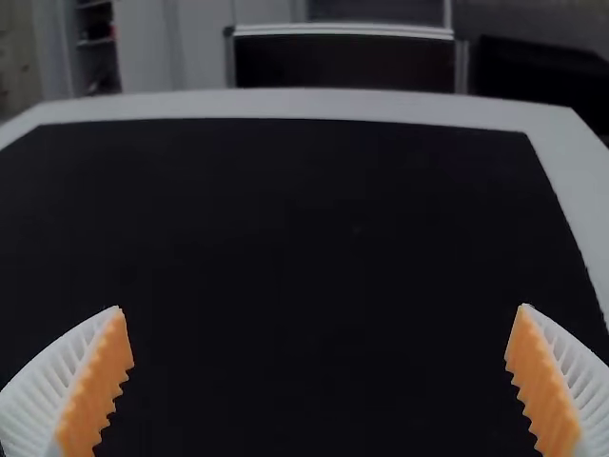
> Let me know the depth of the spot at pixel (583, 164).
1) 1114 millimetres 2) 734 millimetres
2
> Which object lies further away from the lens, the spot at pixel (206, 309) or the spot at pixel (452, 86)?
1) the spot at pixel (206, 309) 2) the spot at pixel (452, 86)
2
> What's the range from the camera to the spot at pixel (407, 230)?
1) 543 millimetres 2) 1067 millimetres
1
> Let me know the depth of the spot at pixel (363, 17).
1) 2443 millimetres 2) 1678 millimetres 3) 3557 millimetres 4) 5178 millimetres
3
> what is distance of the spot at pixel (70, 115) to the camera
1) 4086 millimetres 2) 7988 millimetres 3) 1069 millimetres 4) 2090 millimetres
3
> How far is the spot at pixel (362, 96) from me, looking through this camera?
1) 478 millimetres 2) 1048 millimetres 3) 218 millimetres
2
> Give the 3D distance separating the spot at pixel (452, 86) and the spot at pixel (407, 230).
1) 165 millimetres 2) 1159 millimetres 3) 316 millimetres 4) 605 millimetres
2
